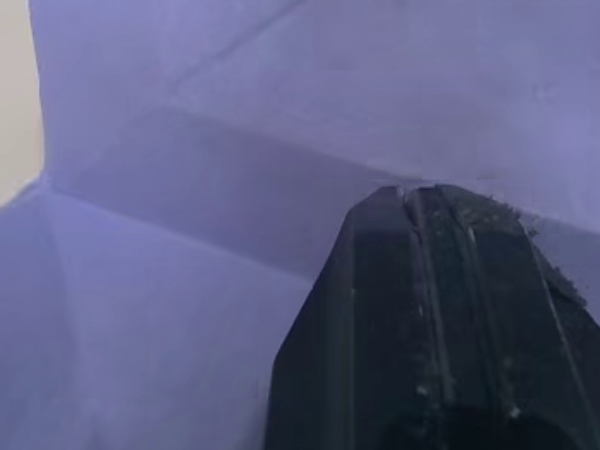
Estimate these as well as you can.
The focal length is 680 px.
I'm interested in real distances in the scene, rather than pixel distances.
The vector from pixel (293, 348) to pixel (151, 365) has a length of 0.045 metres.
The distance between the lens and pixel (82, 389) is 0.101 metres.
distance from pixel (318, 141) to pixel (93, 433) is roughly 0.051 metres
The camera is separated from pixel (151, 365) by 0.103 metres.
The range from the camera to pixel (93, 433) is 0.099 metres.
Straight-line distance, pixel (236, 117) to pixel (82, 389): 0.045 metres.
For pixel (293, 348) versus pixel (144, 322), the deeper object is pixel (144, 322).
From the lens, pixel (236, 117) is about 0.102 metres away.
